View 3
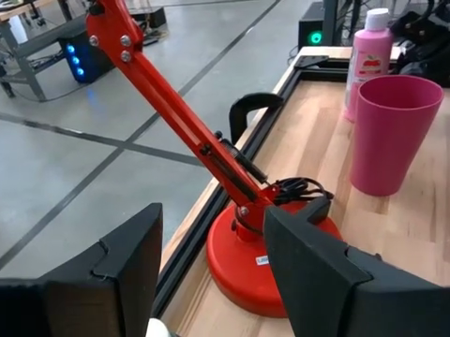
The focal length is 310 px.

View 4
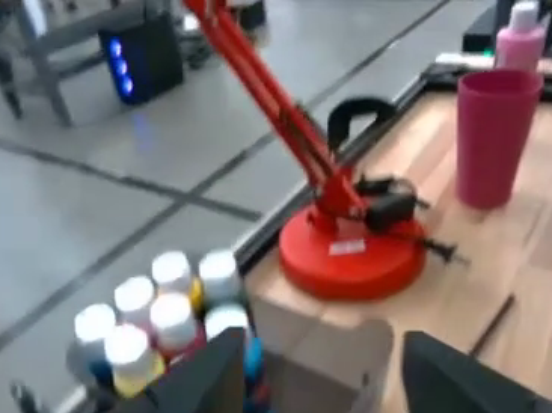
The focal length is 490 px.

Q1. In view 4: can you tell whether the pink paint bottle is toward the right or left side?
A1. right

